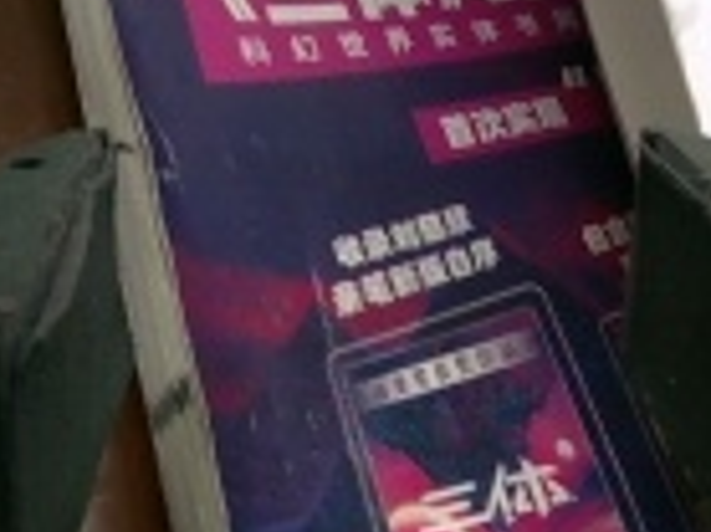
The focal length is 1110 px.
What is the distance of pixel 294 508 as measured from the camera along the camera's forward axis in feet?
0.464

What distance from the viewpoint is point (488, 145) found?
7.31 inches

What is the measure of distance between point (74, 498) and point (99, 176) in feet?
0.089

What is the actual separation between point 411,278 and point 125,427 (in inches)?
1.82

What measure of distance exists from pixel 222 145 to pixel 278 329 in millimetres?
29

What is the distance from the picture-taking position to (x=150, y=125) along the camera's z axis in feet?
0.508

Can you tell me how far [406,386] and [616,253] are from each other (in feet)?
0.162

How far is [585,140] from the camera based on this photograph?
196 mm

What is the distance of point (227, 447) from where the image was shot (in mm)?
141

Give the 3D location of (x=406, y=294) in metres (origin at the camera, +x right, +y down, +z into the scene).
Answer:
(0.007, 0.004, 0.164)

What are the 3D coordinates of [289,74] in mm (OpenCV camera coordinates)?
(-11, -30, 173)

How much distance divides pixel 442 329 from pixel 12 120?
74 millimetres

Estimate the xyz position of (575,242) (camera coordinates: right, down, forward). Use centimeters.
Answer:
(3.5, -0.4, 18.3)

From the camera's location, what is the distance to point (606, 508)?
6.34 inches

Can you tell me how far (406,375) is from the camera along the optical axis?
15.8cm

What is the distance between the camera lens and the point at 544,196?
185mm

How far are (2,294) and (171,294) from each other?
0.073 m

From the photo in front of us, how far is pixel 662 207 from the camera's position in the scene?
9.8cm
